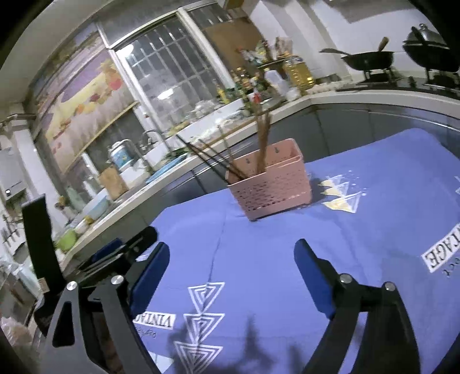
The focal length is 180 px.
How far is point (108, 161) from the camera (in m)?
1.244
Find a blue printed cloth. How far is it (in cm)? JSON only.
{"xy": [232, 307], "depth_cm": 24.3}
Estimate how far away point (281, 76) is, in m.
1.041
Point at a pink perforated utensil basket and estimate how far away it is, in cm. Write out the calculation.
Location: (277, 190)
Edges: (231, 191), (304, 169)
Span in pixels = √((304 − 231)² + (191 − 169)²) = 76 px
Real span ≈ 15.7 cm
Distance = focal length × real span ÷ span in pixels = 180 × 15.7 ÷ 76 = 37.2 cm
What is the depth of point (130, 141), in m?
1.037
